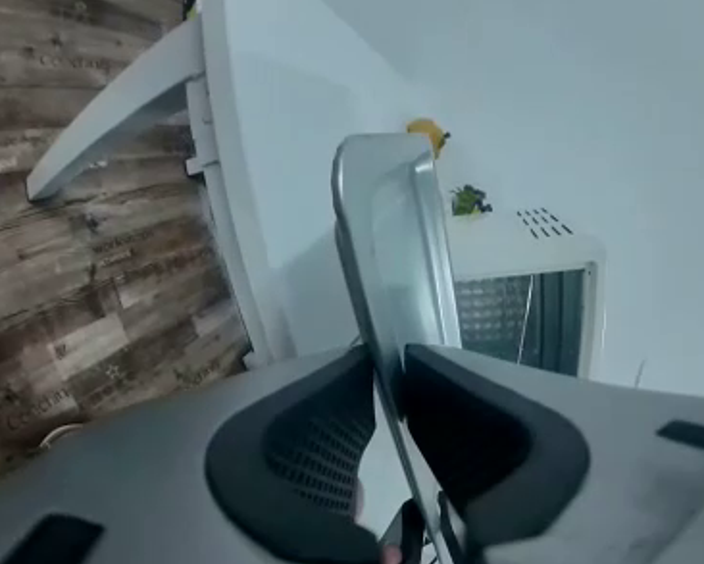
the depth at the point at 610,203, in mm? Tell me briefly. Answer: From where the picture was taken, the point at 610,203 is about 516 mm away.
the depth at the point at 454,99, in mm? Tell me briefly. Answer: From where the picture was taken, the point at 454,99 is about 555 mm away.
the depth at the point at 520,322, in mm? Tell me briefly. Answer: From where the picture was taken, the point at 520,322 is about 577 mm away.
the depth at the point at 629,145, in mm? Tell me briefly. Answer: From where the picture was taken, the point at 629,145 is about 441 mm away.
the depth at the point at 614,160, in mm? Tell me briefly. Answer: From where the picture was taken, the point at 614,160 is about 472 mm away.
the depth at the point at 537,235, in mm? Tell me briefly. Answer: From where the picture was taken, the point at 537,235 is about 327 mm away.
